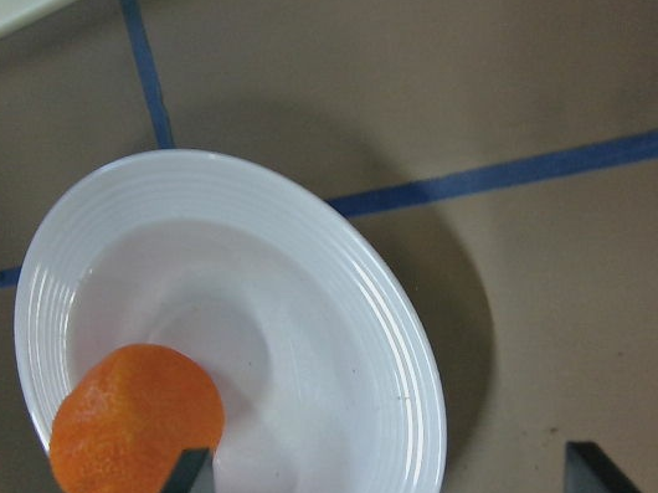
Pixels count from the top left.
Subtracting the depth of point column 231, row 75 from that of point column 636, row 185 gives -5.1 centimeters.
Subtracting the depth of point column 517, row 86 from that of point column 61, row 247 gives 6.4 centimeters.
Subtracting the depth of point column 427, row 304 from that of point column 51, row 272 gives 3.7 centimeters.
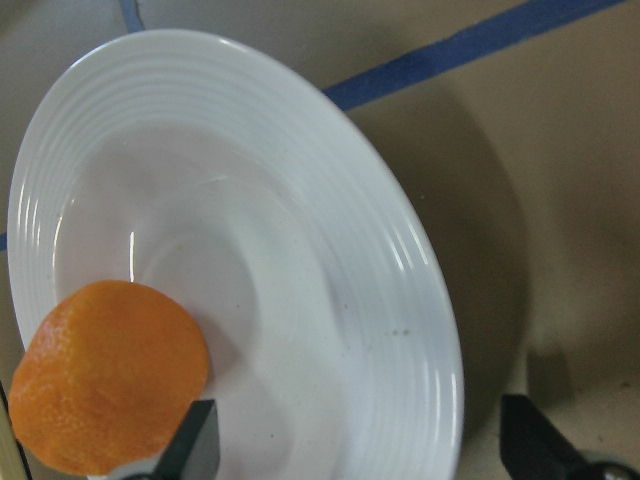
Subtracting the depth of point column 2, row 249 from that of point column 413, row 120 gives -14.2 centimeters.
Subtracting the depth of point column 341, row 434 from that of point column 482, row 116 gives -3.3 centimeters.
